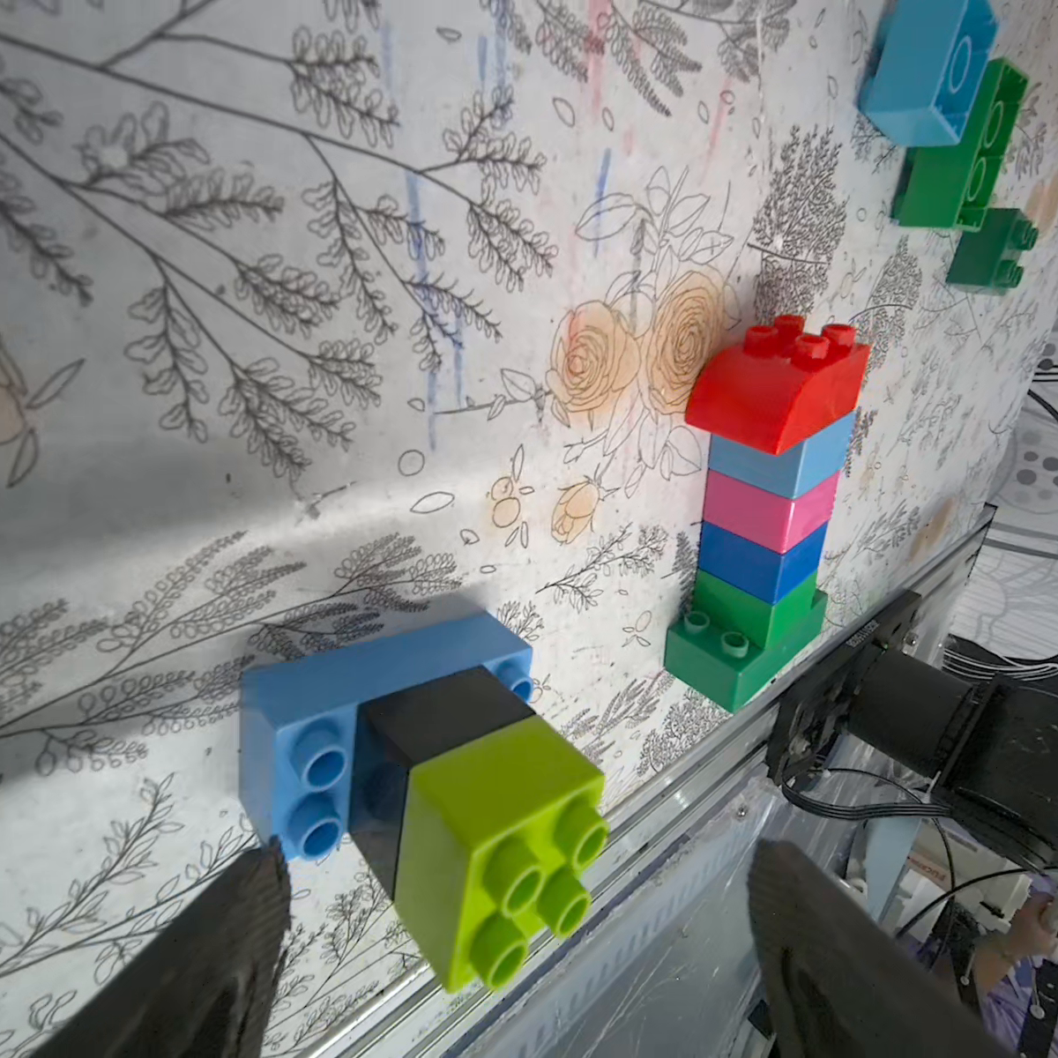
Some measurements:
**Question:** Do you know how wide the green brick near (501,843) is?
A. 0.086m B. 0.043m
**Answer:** B

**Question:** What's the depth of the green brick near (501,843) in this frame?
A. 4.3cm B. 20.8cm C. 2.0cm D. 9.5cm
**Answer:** D

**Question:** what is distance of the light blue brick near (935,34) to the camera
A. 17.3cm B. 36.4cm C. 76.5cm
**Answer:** A

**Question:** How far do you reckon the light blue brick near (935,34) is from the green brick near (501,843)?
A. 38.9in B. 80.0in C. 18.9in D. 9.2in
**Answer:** D

